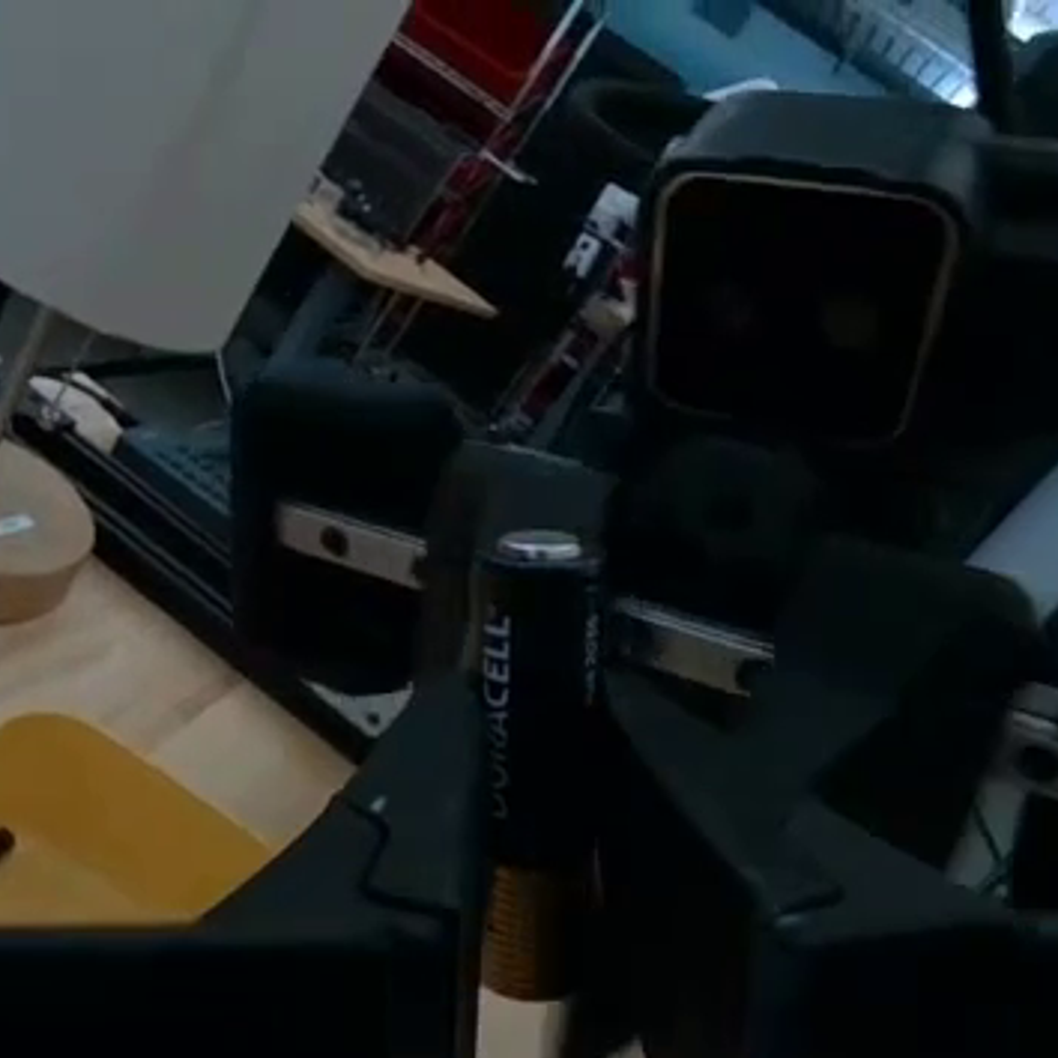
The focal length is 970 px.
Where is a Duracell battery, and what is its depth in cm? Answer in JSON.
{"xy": [542, 608], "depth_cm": 9.4}
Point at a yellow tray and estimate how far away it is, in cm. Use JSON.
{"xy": [130, 853], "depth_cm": 38.7}
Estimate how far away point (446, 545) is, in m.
0.156
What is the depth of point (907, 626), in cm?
12.9
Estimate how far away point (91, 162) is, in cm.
37.2
